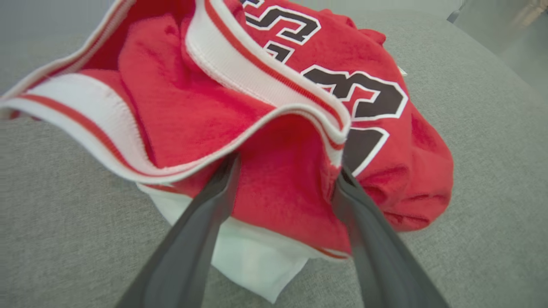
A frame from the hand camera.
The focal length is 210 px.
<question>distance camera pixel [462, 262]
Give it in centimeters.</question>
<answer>14.6 centimeters.</answer>
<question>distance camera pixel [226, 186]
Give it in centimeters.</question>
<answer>8.0 centimeters.</answer>
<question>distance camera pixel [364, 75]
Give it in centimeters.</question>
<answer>14.6 centimeters.</answer>
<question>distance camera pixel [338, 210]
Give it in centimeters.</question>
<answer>8.3 centimeters.</answer>
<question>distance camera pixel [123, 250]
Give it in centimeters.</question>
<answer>11.9 centimeters.</answer>
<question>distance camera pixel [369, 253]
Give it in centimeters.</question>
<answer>6.1 centimeters.</answer>
